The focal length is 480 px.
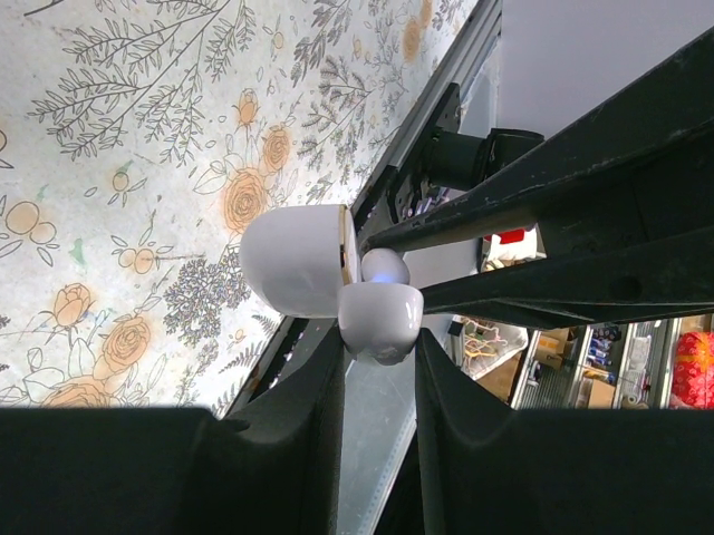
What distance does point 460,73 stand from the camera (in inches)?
23.47

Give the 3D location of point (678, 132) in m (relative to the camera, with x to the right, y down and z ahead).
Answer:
(0.083, -0.035, 0.117)

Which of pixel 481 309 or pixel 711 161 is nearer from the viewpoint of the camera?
pixel 711 161

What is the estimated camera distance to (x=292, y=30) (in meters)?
0.298

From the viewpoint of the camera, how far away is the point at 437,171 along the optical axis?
21.19 inches

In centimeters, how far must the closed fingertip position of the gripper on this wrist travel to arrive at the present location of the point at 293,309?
2.9

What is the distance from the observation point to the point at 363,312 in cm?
11.6

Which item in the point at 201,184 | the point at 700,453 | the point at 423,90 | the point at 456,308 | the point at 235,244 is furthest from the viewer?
the point at 423,90

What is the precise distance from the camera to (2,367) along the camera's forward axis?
0.645 feet

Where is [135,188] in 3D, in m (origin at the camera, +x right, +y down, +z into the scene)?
(-0.102, -0.036, 0.229)

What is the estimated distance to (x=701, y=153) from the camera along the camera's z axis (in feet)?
0.411

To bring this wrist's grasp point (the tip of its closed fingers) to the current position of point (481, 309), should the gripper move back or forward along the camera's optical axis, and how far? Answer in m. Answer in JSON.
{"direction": "forward", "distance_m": 0.023}

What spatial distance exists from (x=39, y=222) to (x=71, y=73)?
5.9cm

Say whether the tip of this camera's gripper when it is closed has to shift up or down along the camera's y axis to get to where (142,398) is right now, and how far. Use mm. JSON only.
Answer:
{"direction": "down", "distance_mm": 51}

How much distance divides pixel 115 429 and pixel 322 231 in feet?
0.293

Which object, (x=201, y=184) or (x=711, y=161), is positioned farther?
(x=201, y=184)

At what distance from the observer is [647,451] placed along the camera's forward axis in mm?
31

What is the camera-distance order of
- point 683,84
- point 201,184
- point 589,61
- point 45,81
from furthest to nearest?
1. point 589,61
2. point 201,184
3. point 45,81
4. point 683,84

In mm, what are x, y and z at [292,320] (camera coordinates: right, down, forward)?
(-51, 43, 394)

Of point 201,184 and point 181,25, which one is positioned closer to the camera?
point 181,25

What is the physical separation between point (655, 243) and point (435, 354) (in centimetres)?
6.6

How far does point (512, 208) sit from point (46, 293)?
188mm

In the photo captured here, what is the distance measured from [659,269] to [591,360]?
4171mm

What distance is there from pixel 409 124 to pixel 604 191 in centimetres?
38.2

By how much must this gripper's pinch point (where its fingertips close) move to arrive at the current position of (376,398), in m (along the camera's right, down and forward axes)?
(0.019, 0.153, 0.484)

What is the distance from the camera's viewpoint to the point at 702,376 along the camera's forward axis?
3.349m

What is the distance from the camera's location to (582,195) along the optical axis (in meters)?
0.153
